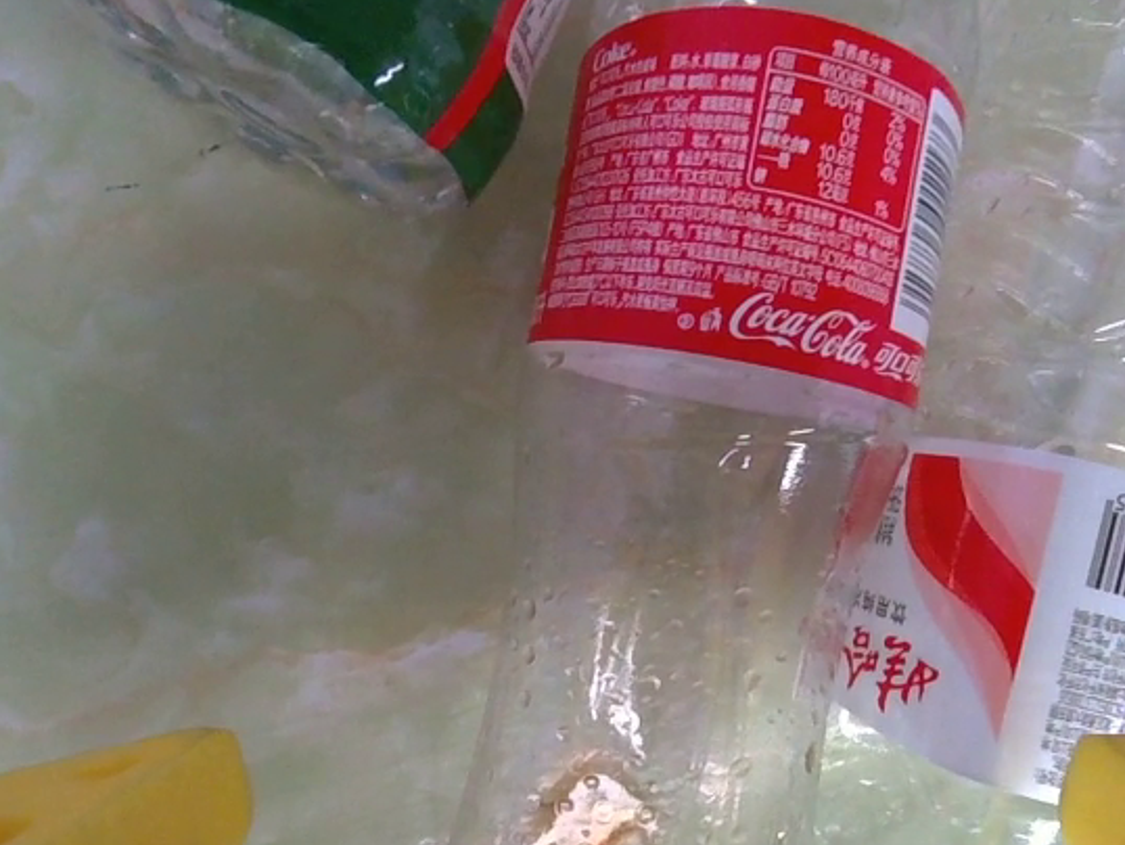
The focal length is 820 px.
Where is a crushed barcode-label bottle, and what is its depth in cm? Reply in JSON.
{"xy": [1065, 613], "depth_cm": 11.5}
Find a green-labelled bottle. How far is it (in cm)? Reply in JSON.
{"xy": [373, 49], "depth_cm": 9.8}
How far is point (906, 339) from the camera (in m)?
0.114
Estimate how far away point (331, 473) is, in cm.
15.2
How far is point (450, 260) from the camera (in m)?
0.155
